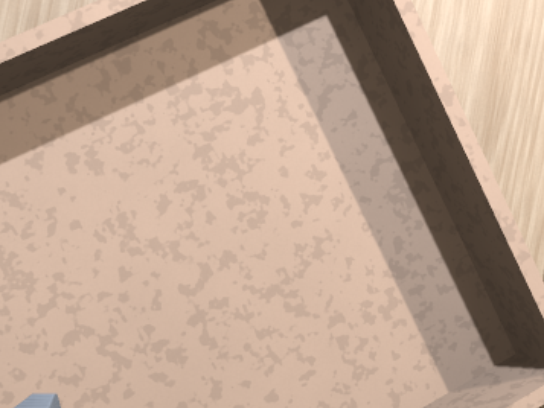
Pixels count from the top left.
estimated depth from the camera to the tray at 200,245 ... 19 centimeters
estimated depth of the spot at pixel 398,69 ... 20 centimeters
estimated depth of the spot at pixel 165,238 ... 19 centimeters
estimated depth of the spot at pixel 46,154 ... 19 centimeters
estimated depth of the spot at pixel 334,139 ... 20 centimeters
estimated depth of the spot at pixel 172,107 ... 19 centimeters
